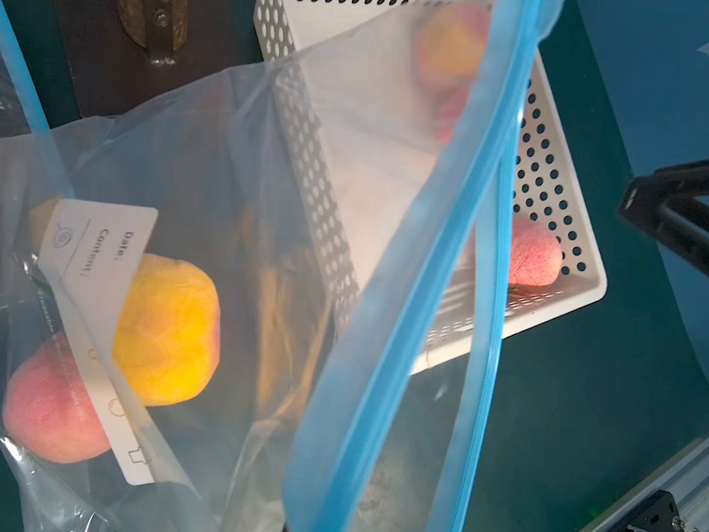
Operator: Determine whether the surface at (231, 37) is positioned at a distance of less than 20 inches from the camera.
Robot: yep
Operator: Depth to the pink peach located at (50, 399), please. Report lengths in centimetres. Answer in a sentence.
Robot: Seen from the camera, the pink peach located at (50, 399) lies at a depth of 19.9 centimetres.
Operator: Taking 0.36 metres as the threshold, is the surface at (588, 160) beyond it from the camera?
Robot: yep
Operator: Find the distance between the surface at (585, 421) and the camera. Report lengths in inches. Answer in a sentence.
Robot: The distance between the lens and the surface at (585, 421) is 17.6 inches.
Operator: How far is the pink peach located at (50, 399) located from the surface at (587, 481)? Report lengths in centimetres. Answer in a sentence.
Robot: distance from the pink peach located at (50, 399) to the surface at (587, 481) is roughly 52.2 centimetres
